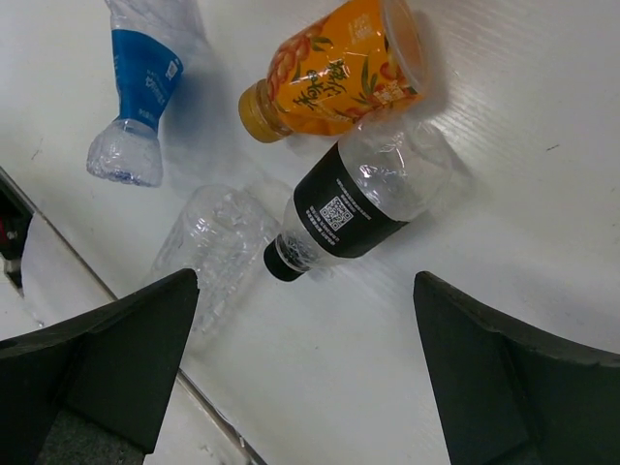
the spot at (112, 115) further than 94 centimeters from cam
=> No.
